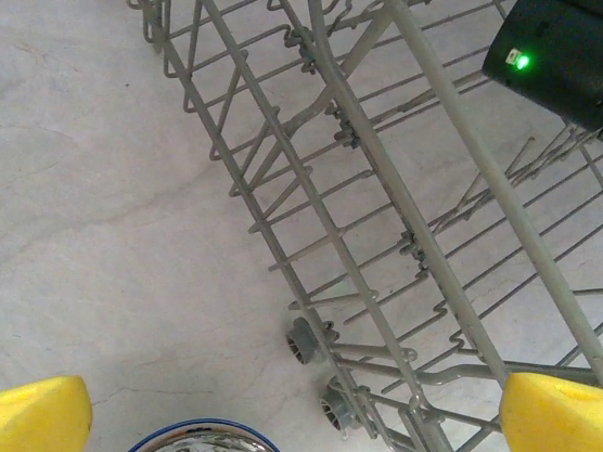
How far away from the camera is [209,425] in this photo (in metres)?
0.238

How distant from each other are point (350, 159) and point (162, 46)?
178 millimetres

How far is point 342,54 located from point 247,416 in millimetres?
316

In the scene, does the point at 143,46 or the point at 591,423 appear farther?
the point at 143,46

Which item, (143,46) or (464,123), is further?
(143,46)

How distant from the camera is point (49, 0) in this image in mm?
327

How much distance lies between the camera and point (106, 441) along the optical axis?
0.267 m

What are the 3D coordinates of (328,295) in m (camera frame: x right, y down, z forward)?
(0.021, 0.055, 0.338)

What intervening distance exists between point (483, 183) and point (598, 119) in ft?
0.760

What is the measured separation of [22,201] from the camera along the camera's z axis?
0.287m

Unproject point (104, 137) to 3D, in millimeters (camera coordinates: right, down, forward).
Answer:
(-147, -66, 314)

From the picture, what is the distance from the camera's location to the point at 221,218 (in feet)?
1.070

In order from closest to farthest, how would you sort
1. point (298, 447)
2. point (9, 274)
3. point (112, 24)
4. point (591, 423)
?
point (591, 423) → point (9, 274) → point (298, 447) → point (112, 24)

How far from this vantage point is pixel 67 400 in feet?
0.273

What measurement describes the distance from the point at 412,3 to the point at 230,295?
332 millimetres

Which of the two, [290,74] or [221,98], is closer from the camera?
[221,98]

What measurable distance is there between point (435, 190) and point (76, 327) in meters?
0.313

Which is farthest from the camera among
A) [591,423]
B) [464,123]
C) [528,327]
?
[528,327]

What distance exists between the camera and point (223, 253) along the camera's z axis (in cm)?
32.0

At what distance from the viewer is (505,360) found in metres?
0.372

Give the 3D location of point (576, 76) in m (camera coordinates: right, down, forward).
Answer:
(0.113, -0.062, 0.178)

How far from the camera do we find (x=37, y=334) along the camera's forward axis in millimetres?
270

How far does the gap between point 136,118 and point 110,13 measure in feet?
0.305
